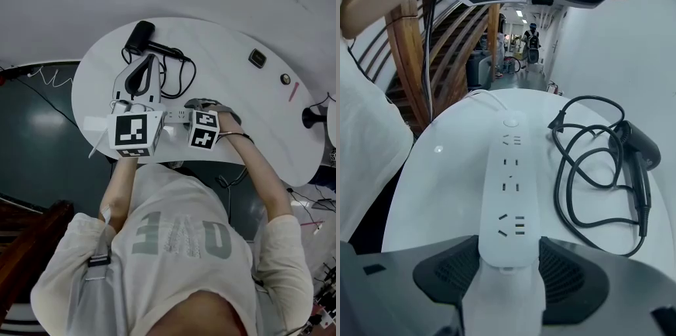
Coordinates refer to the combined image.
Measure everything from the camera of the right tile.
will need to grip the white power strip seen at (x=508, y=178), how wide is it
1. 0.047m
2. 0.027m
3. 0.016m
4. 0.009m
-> 1
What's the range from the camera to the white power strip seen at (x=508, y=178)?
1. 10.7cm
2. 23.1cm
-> 1
